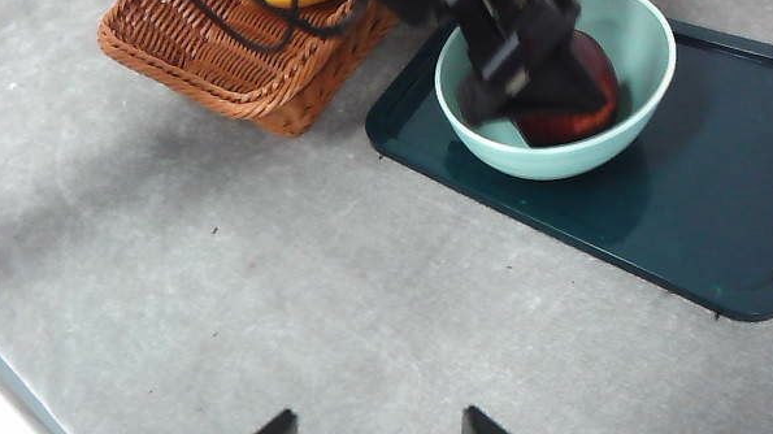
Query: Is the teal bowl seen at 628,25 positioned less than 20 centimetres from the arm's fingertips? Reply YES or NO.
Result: NO
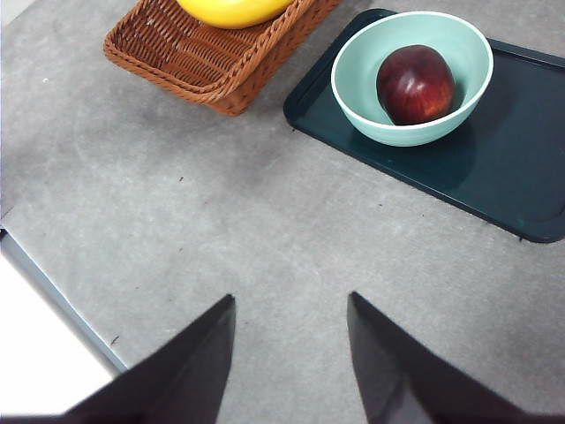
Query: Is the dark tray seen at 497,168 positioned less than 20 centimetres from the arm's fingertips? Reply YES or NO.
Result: NO
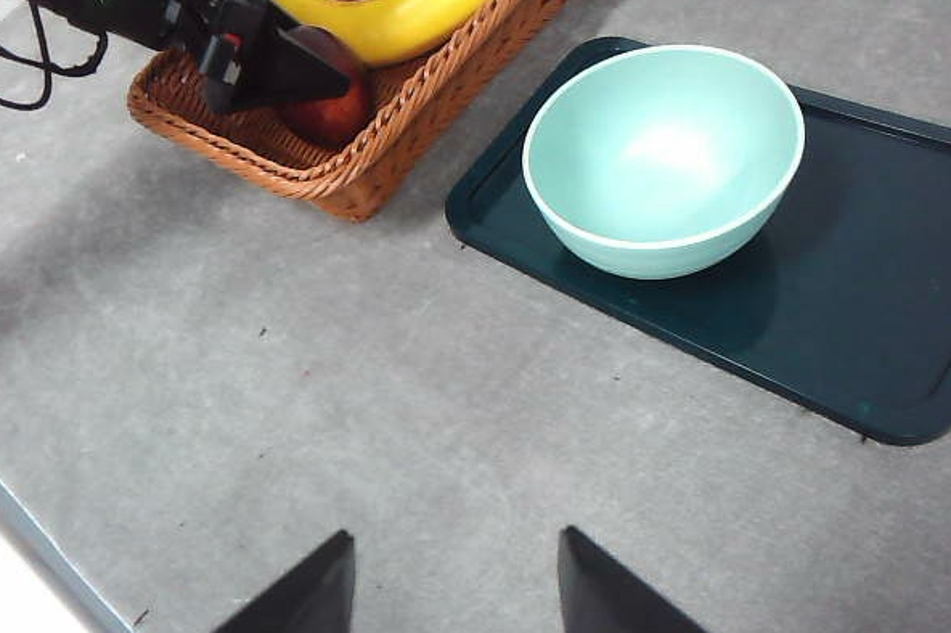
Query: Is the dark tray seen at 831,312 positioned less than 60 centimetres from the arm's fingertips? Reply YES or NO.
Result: YES
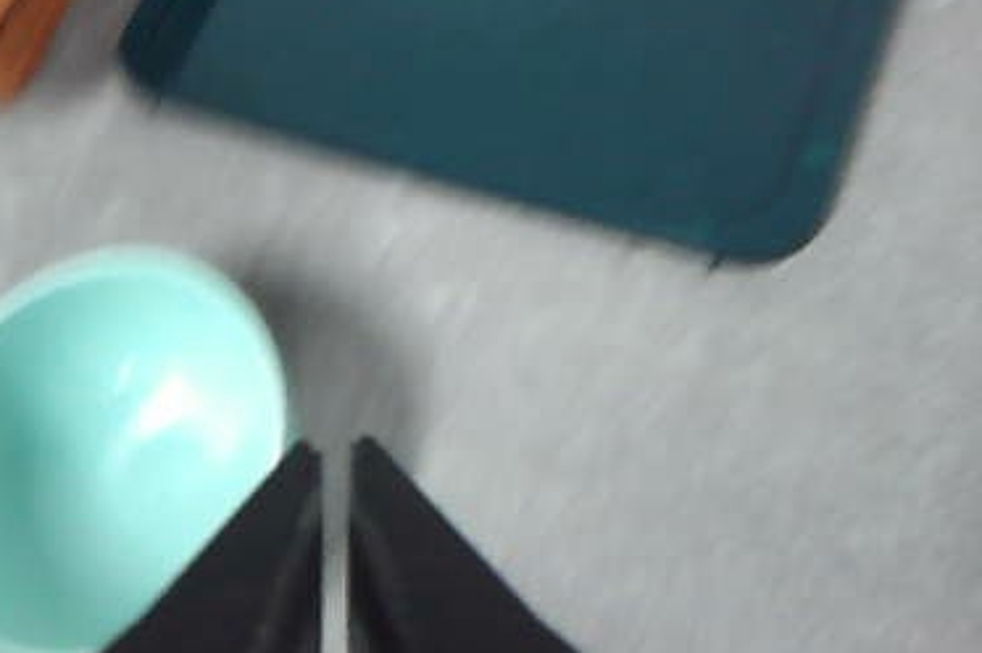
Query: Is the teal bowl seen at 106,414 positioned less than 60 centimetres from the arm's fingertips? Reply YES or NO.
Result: YES
